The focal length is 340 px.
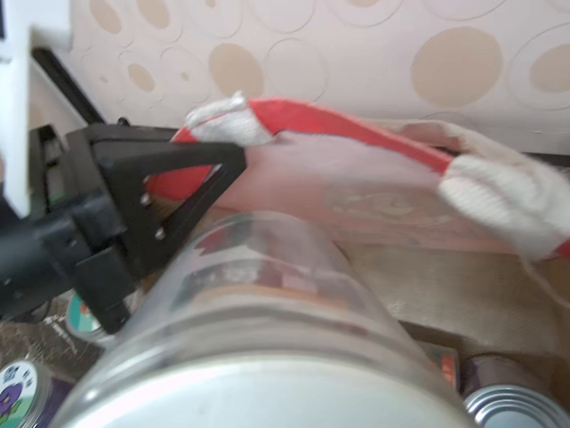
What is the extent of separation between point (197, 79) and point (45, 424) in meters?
0.54

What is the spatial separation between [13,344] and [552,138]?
2.723 feet

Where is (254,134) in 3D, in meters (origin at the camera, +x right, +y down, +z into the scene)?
(-0.017, -0.039, 0.180)

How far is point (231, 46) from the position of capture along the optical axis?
55.2 centimetres

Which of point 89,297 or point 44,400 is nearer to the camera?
point 89,297

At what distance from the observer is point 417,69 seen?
0.48 meters

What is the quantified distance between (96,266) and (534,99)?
1.734 ft

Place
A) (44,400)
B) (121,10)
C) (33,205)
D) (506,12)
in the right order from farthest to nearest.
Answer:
(121,10) → (506,12) → (44,400) → (33,205)

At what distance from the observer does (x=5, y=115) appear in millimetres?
117

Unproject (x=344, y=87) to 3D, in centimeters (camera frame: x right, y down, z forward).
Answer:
(9.0, -18.1, 53.4)

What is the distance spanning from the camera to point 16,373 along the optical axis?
359mm

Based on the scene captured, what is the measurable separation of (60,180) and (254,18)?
0.45m

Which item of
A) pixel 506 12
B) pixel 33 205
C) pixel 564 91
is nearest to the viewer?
pixel 33 205

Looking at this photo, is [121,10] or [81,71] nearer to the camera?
[121,10]

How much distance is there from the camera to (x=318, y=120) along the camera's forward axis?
0.548ft

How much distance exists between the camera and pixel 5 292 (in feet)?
0.44

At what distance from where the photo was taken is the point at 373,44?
473mm

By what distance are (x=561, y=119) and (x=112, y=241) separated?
1.790 feet

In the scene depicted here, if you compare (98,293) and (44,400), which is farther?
(44,400)

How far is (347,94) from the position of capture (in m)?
0.54

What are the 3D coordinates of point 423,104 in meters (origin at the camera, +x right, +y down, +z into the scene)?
(0.198, -0.147, 0.510)

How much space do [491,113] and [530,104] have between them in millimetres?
42

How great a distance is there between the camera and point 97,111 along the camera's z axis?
2.637ft
